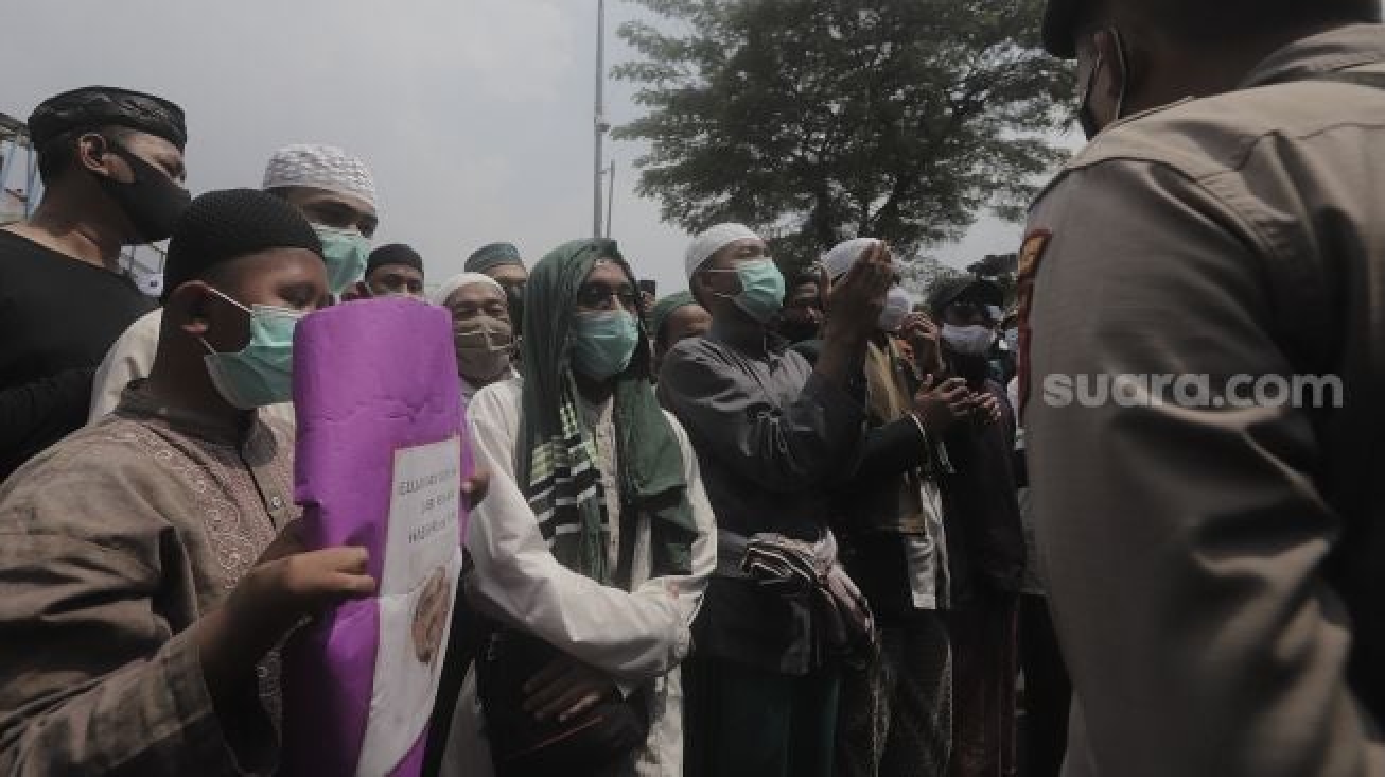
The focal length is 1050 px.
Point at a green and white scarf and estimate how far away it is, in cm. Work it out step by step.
Pixel: (575, 449)
Endpoints: (546, 257), (614, 576)
Size in the image = sqrt((614 - 546)^2 + (576 - 257)^2) = 326 px
Actual size ≈ 59.3 cm
Depth = focal length * actual size / size in the image = 1050 * 59.3 / 326 = 191.0 cm
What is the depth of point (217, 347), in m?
1.220
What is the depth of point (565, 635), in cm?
164.0
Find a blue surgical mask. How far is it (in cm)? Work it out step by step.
Pixel: (257, 359)
Endpoints: (236, 406), (278, 308)
Size in the image = sqrt((278 - 236)^2 + (406 - 308)^2) = 107 px
Actual size ≈ 12.3 cm
Depth = focal length * actual size / size in the image = 1050 * 12.3 / 107 = 120.7 cm
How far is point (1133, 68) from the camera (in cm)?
97.7
